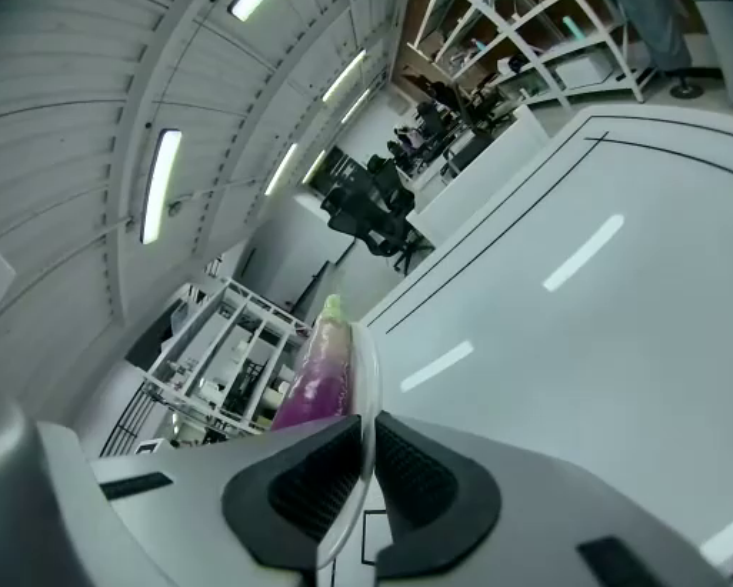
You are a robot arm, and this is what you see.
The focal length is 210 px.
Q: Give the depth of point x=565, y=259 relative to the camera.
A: 0.196 m
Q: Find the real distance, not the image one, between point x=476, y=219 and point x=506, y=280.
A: 0.196 m
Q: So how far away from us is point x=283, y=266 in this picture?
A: 5.759 m
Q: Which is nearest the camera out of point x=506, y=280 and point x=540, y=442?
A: Point x=540, y=442
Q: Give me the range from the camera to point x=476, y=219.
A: 0.398 m
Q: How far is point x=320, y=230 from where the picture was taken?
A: 5.344 m
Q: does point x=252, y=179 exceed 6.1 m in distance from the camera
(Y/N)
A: N
